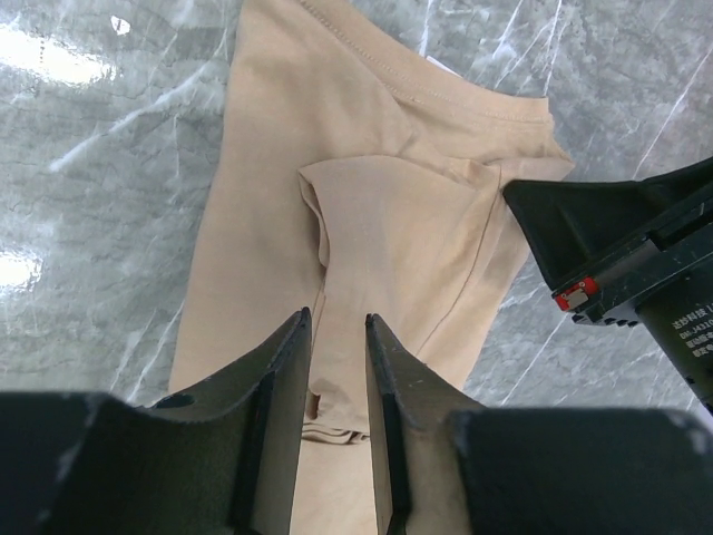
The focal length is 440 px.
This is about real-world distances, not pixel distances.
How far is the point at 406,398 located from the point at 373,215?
0.175m

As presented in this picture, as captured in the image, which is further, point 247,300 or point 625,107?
point 625,107

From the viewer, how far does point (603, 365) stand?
1.484 feet

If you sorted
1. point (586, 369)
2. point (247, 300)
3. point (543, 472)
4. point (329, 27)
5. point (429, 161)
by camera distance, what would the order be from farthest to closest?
point (586, 369), point (429, 161), point (247, 300), point (329, 27), point (543, 472)

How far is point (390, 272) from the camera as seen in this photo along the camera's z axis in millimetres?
264

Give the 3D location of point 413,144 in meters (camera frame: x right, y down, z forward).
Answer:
(0.035, -0.075, 0.260)

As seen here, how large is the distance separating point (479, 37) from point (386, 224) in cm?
12.8

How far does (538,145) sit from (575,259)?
0.108 meters

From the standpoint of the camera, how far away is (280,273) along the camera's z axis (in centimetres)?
24.8

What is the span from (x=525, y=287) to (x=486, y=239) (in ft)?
0.278

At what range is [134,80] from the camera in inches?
7.37

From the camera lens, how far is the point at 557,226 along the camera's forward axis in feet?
0.780

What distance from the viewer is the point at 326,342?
0.899 ft

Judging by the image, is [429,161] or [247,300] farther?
[429,161]

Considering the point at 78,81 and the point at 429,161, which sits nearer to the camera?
the point at 78,81

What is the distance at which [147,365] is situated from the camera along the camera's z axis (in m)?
0.228

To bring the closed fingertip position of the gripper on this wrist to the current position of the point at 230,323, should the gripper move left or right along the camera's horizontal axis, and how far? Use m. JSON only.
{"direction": "left", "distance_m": 0.064}

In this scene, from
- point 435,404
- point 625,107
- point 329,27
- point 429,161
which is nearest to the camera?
point 435,404

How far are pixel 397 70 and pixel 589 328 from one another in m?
0.318

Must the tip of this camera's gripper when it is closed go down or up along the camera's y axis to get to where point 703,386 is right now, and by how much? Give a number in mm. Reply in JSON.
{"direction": "down", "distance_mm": 30}

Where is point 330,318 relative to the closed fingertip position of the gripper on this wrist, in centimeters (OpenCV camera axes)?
(-0.9, 1.1, 11.2)

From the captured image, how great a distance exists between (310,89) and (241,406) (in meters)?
0.179

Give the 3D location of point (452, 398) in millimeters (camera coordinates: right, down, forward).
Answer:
(18, 23, 79)

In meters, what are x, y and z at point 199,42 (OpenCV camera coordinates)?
(-0.070, -0.102, 0.194)

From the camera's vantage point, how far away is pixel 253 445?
73 millimetres

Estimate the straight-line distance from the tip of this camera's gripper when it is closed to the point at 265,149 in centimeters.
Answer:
11.2

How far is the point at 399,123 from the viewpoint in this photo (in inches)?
9.58
